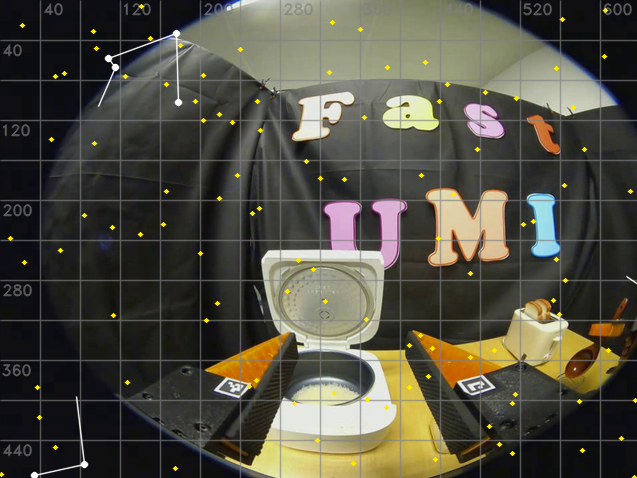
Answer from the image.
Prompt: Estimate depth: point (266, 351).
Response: Depth: 11.9 cm.

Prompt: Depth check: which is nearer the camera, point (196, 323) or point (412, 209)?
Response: Point (196, 323) is closer to the camera.

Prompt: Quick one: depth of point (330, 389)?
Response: Roughly 36.5 cm from the viewpoint.

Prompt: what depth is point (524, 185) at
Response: Around 53.3 cm.

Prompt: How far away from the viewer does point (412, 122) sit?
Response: Looks like 69.3 cm.

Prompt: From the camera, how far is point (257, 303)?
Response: Maybe 83.2 cm.

